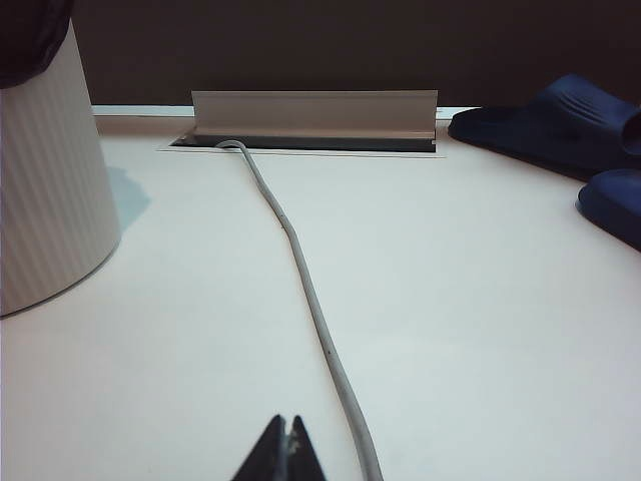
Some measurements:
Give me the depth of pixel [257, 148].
I'd say 25.2 inches.
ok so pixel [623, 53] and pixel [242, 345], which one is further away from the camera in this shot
The farther one is pixel [623, 53].
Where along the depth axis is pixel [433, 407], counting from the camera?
Looks like 10.2 inches.
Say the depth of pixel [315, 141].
Roughly 25.7 inches.
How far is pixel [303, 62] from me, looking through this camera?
Maybe 27.1 inches.
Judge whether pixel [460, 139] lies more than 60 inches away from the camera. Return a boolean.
False
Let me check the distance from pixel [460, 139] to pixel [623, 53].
roughly 9.3 inches
